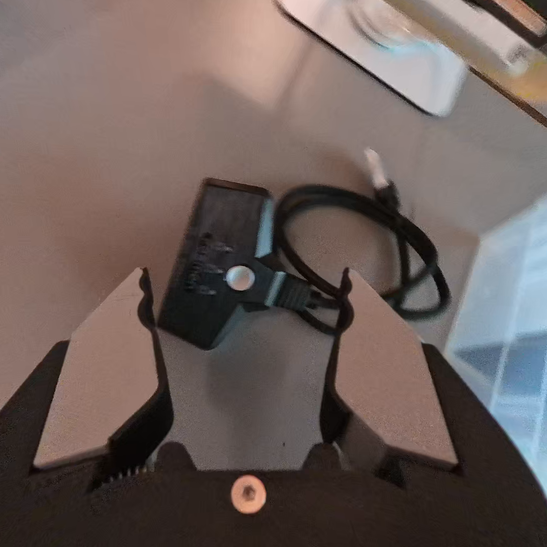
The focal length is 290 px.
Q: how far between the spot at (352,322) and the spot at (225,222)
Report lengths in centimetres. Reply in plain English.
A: The spot at (352,322) and the spot at (225,222) sit about 9.5 centimetres from each other.
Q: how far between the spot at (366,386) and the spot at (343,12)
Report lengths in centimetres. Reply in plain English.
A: The spot at (366,386) and the spot at (343,12) sit about 43.0 centimetres from each other.
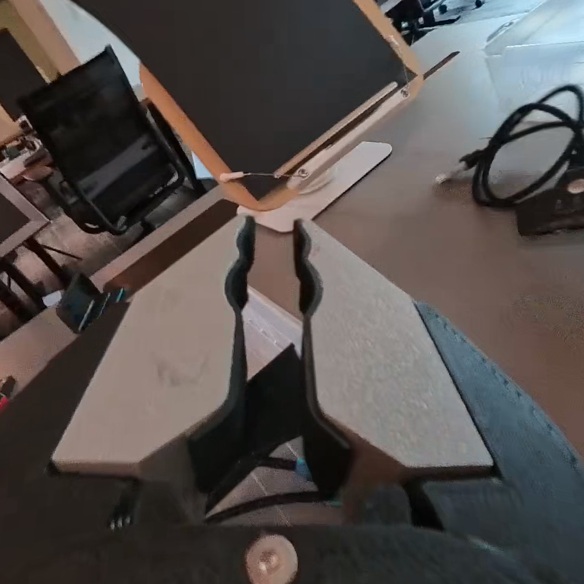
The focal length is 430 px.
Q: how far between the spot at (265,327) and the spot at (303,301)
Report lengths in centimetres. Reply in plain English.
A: The spot at (265,327) and the spot at (303,301) sit about 27.1 centimetres from each other.
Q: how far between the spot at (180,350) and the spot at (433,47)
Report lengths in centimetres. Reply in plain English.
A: The spot at (180,350) and the spot at (433,47) sit about 103.1 centimetres from each other.
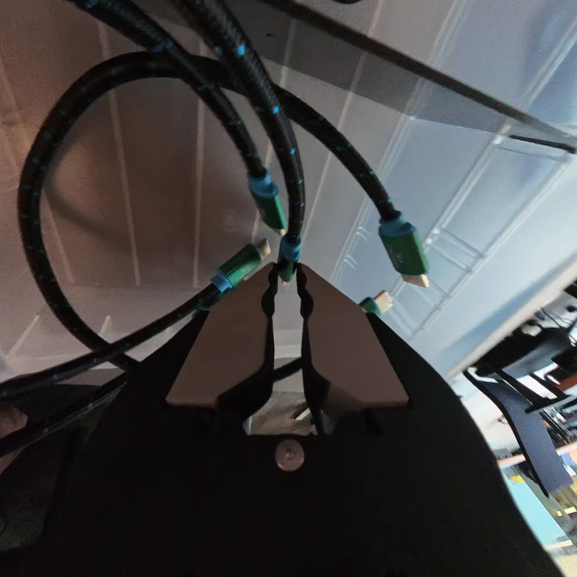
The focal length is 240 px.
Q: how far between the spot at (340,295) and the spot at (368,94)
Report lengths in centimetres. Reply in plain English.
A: The spot at (340,295) and the spot at (368,94) sit about 9.6 centimetres from each other.
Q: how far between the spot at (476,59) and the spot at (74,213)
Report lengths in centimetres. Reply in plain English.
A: The spot at (476,59) and the spot at (74,213) sit about 21.9 centimetres from each other.
